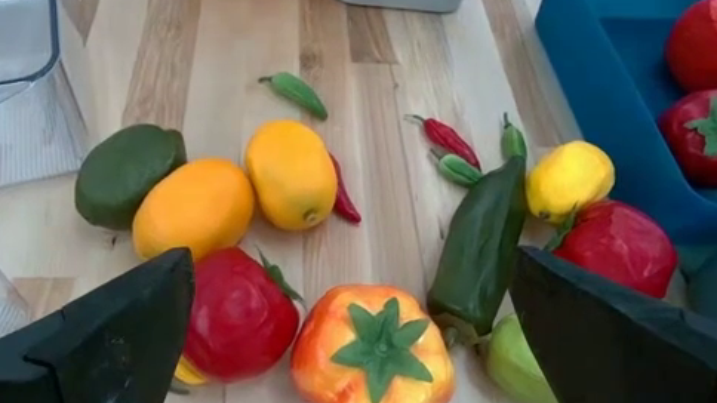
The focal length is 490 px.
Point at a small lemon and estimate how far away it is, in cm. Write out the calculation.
Position in the image: (569, 177)
Endpoints: (528, 202), (607, 156)
Size in pixels = √((607 - 528)² + (202 - 156)²) = 91 px
Actual size ≈ 5.9 cm
Depth = focal length × actual size / size in pixels = 490 × 5.9 / 91 = 31.8 cm
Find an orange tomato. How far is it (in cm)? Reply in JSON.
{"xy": [375, 362], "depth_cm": 21.9}
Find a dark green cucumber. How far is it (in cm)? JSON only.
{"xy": [479, 252], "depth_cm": 28.7}
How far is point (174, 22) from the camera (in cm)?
42.1
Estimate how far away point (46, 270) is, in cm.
29.7
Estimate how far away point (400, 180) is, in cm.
34.7
